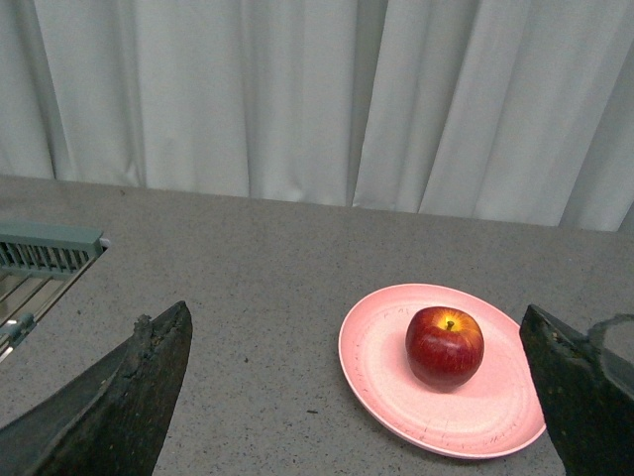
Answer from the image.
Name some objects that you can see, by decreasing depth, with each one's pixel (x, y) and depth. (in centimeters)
- green dish rack: [39, 262]; 66.1 cm
- white curtain: [512, 110]; 65.0 cm
- pink plate: [497, 413]; 40.0 cm
- red apple: [445, 346]; 38.3 cm

